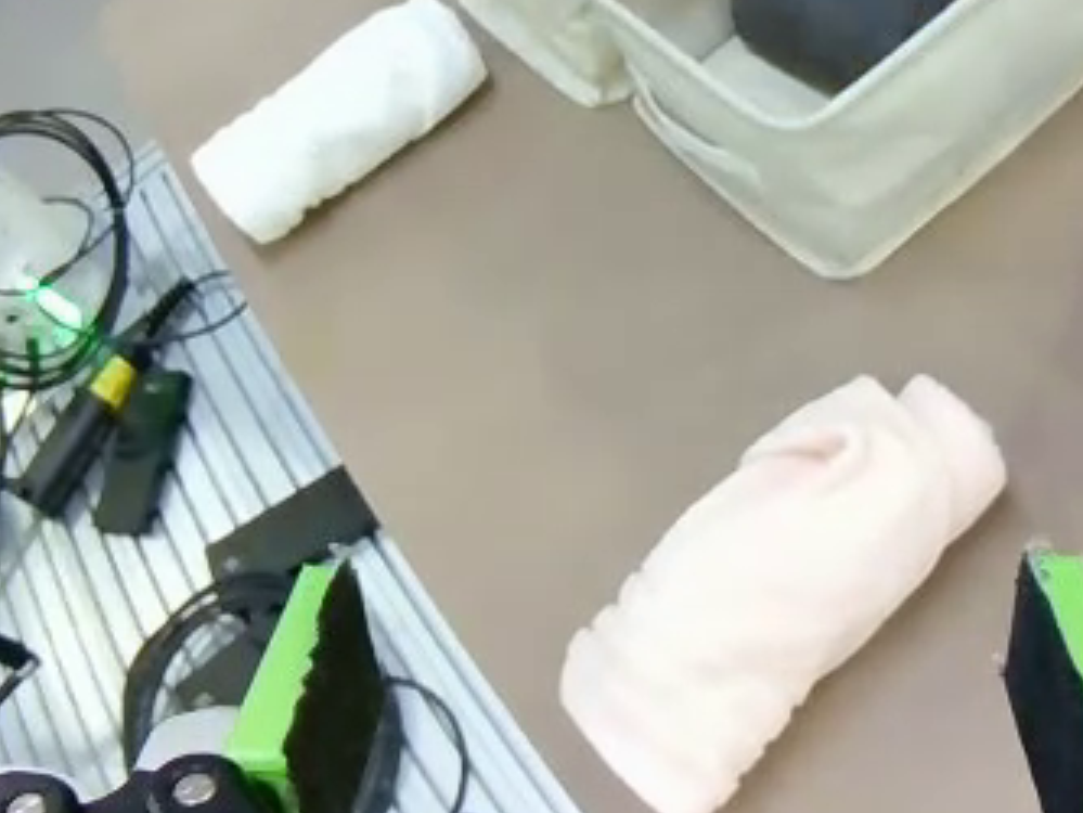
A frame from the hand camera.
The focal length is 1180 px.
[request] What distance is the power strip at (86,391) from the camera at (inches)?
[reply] 37.0in.
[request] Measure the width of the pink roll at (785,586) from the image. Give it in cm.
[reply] 10.0cm.
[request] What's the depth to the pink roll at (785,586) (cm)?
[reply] 50.1cm.
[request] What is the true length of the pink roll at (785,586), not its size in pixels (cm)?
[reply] 23.4cm.
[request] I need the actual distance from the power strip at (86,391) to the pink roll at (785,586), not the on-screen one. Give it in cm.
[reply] 72.8cm.
